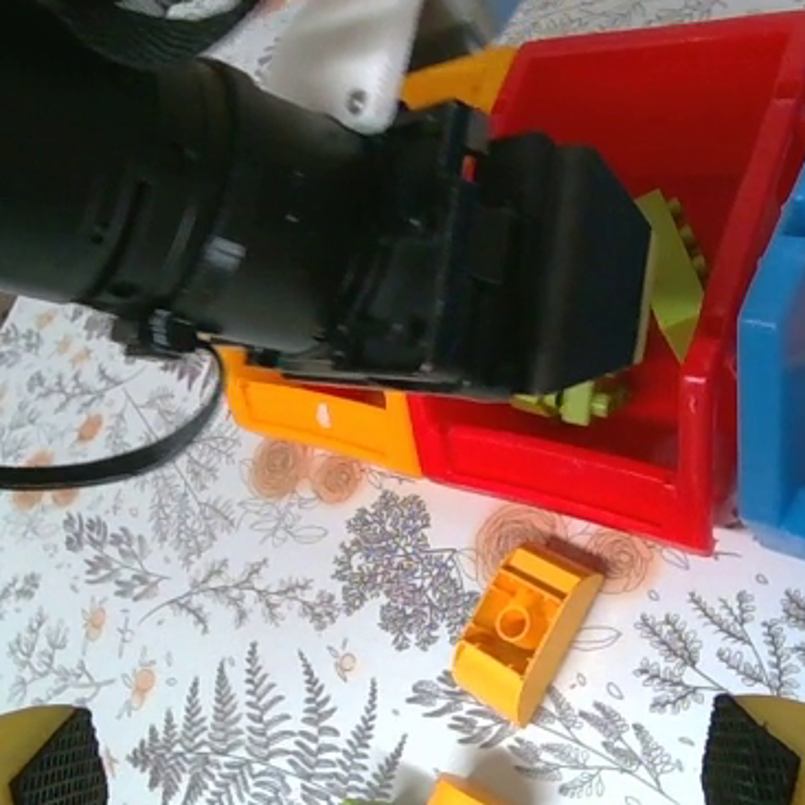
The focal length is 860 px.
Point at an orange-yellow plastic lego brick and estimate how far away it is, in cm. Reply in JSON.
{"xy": [534, 606], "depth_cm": 31.4}
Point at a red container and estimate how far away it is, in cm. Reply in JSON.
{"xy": [705, 112], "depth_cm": 33.3}
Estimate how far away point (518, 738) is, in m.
0.32
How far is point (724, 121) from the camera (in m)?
0.33
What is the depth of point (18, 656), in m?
0.50
